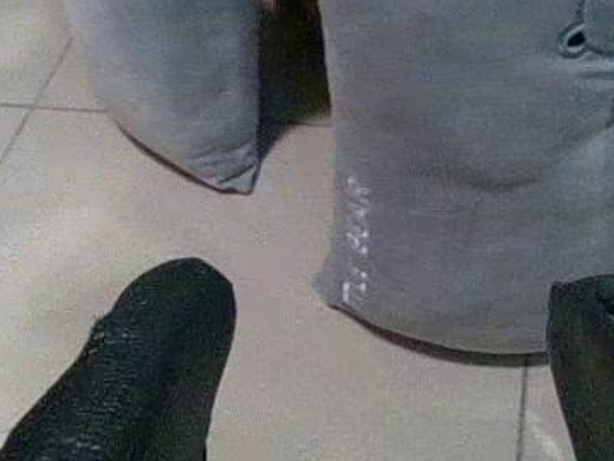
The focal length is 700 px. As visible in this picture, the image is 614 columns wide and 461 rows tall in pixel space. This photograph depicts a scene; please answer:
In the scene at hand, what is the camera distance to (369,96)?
42.5 centimetres

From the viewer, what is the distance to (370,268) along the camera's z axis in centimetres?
55.2

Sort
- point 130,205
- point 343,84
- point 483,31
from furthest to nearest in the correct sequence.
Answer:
1. point 130,205
2. point 343,84
3. point 483,31

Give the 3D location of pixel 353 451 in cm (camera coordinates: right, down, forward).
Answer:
(3.8, 17.4, 54.4)

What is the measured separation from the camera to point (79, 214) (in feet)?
2.334

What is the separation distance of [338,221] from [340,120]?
10.4cm

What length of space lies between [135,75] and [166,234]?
150mm

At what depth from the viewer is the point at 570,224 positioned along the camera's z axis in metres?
0.415

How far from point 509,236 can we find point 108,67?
41.2 cm

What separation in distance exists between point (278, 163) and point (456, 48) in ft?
1.142

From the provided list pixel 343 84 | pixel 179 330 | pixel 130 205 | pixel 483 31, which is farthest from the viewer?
pixel 130 205

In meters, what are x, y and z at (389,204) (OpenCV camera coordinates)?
(0.058, -0.018, 0.482)

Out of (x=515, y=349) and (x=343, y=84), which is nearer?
(x=343, y=84)

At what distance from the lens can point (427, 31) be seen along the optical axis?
0.367 metres

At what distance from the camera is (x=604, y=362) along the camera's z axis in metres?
0.082

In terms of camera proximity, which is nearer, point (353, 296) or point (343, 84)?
point (343, 84)

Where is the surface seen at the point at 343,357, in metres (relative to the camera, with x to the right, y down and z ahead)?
(0.032, 0.107, 0.584)

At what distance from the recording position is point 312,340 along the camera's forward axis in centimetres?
59.7

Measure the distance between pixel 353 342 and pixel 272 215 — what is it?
0.491 feet

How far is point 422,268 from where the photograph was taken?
20.18 inches

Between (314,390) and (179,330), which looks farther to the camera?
(314,390)

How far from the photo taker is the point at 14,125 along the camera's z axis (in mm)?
802

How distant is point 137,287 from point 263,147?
2.038 feet
